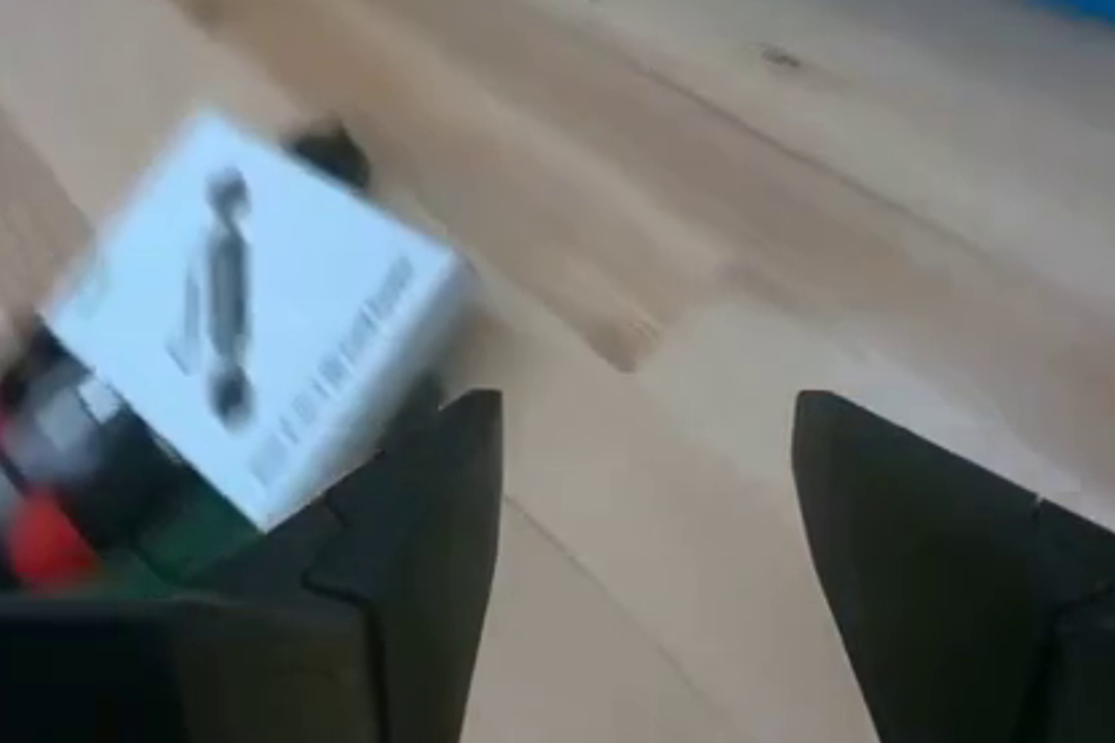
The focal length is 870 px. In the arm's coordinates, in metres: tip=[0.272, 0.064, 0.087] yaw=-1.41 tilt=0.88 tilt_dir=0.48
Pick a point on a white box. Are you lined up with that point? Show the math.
White box: pixel (332, 332)
Spot straight below the gripper: (784, 551)
Error right in the picture ≈ -0.107 m
Error up in the picture ≈ 0.056 m
Picture right, in the arm's axes = (cos(yaw), sin(yaw)) = (cos(-1.41), sin(-1.41)) = (0.160, -0.987)
Picture up, in the arm's axes = (-sin(yaw), cos(yaw)) = (0.987, 0.160)
Move = error right · picture right + error up · picture up = -0.107 · (0.160, -0.987) + 0.056 · (0.987, 0.160) = (0.038, 0.115) m
New position = tip + move = (0.272, 0.064) + (0.038, 0.115) = (0.310, 0.179) m
Distance to move = √(0.038² + 0.115²) = 0.121 m
Lined up (within 0.02 m)? 0.121 ≥ 0.02, so no
